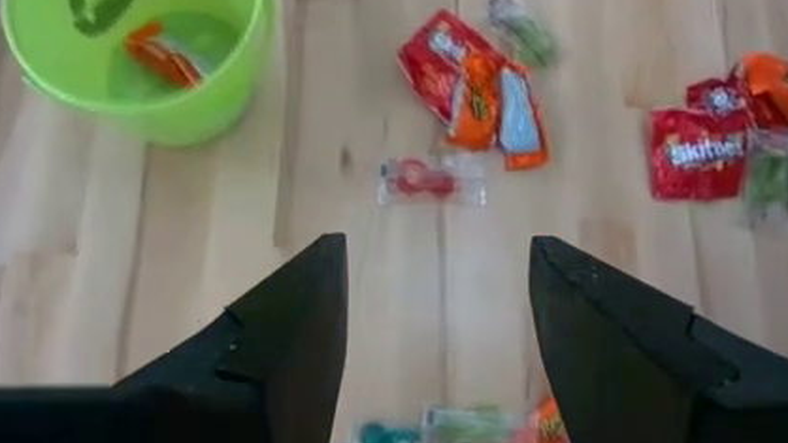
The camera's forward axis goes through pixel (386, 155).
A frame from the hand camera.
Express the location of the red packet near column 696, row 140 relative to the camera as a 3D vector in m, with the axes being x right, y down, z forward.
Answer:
[0.233, -0.011, 0.457]
